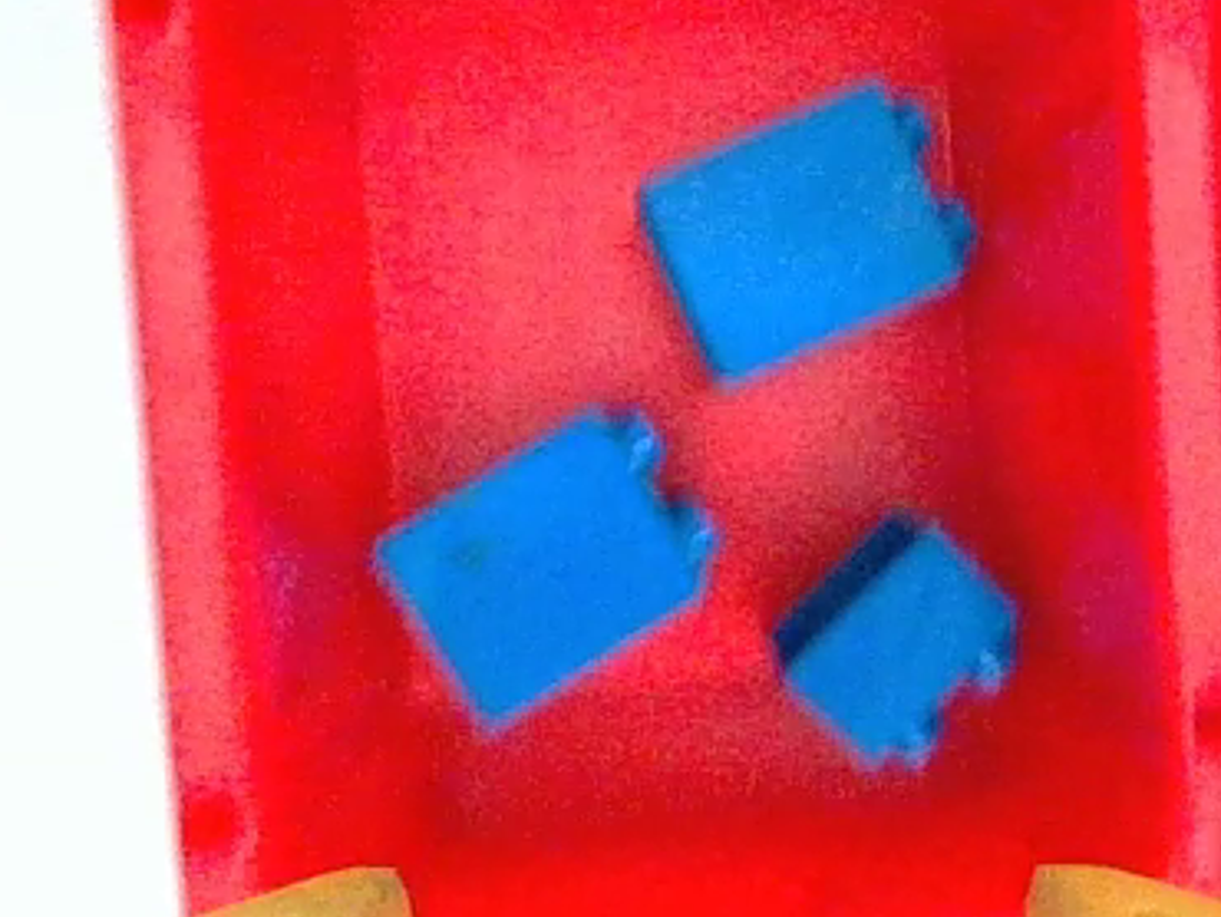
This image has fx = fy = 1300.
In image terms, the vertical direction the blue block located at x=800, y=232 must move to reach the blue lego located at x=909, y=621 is down.
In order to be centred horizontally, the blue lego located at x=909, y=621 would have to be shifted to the left.
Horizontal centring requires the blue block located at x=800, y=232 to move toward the left.
